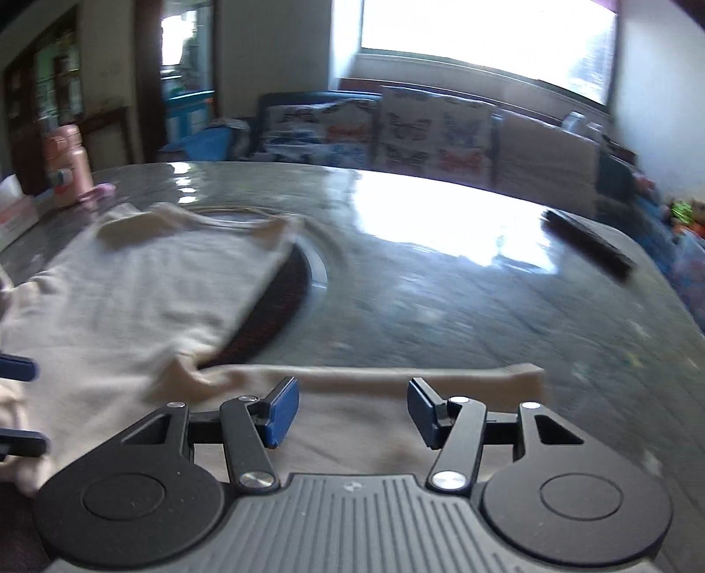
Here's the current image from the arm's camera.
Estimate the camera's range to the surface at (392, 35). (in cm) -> Estimated at 190 cm.
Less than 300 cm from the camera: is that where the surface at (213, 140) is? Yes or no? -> Yes
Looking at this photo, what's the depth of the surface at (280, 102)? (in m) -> Depth: 1.63 m.
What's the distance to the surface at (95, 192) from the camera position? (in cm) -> Looks like 42 cm.
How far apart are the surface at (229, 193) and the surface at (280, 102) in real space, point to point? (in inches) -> Approximately 64 in.
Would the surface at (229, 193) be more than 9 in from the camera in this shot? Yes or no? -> Yes
